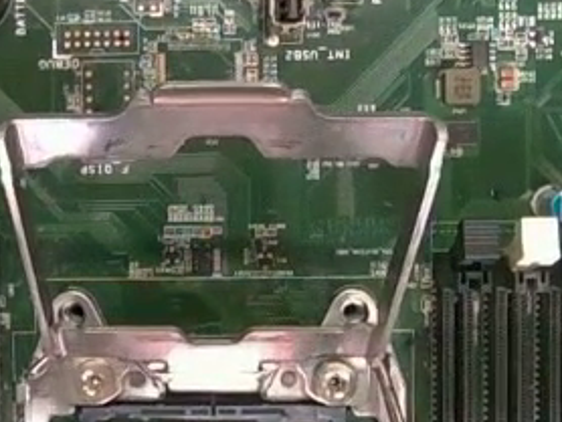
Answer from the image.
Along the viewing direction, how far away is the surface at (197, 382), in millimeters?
Around 154 millimeters.
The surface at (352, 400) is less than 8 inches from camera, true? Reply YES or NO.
YES
